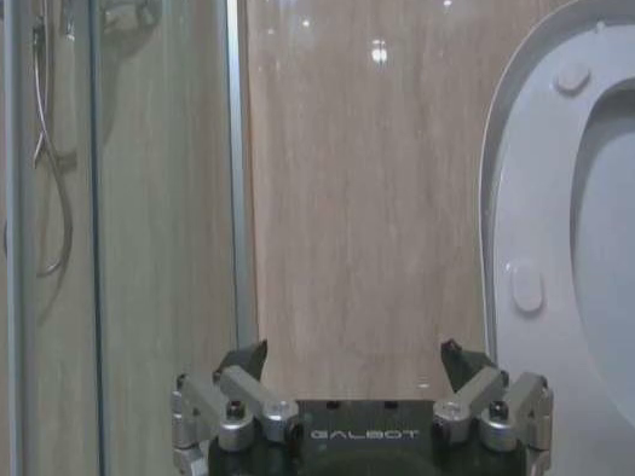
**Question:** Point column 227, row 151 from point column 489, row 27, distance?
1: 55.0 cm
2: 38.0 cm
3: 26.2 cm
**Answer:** 1

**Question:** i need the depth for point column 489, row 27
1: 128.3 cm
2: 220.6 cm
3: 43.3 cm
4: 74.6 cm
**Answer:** 4

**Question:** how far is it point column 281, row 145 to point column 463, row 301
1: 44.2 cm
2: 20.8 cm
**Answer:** 1

